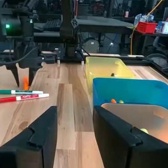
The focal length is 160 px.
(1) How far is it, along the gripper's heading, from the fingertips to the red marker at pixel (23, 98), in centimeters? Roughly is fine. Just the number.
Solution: 31
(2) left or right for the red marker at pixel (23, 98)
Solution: left
